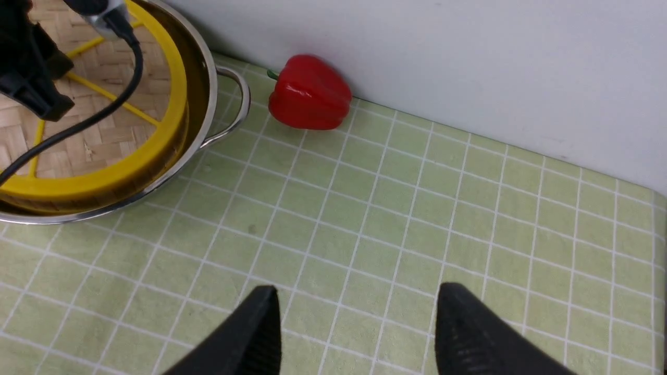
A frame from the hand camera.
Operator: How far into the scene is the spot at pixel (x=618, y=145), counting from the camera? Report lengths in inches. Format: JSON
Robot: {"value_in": 21.3}
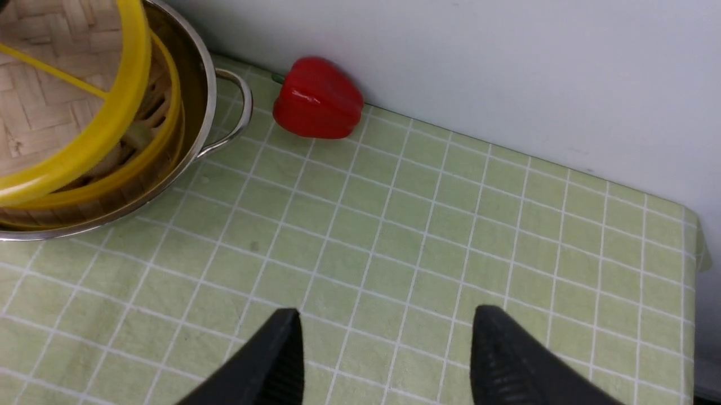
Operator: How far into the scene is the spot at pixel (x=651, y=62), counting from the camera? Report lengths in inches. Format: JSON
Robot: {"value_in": 17.3}
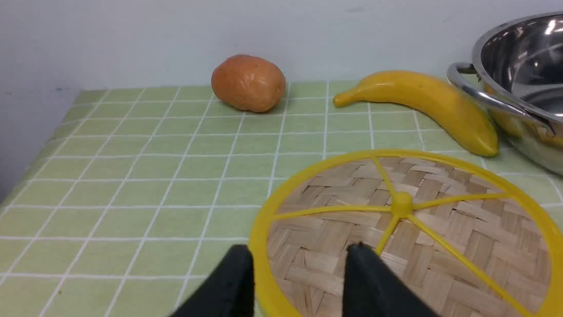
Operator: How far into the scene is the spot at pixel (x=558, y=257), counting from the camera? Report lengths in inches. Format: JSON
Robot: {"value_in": 11.7}
